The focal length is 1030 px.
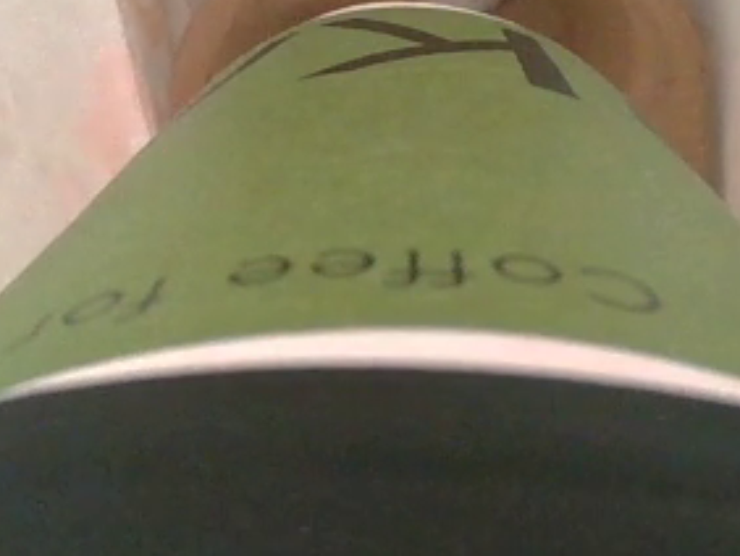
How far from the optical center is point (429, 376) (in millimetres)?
49

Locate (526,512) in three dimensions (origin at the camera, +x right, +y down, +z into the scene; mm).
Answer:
(6, 10, 42)

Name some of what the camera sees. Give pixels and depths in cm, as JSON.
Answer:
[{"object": "takeout coffee", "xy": [400, 237], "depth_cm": 6.4}]

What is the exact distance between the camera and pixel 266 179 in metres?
0.078

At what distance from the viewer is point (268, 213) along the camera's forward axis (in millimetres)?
71

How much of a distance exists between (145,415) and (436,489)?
15 millimetres

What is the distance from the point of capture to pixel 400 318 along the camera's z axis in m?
0.054

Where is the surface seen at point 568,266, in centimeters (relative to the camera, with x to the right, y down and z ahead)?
(1.2, -0.1, 6.2)

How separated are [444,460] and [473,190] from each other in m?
0.031

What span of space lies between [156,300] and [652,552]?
34mm

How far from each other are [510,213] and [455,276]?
1.1 cm

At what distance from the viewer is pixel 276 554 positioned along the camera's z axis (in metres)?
0.040

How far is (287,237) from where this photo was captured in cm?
6.6

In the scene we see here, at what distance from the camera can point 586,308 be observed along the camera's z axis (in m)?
0.058

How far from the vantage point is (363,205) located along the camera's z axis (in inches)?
2.73
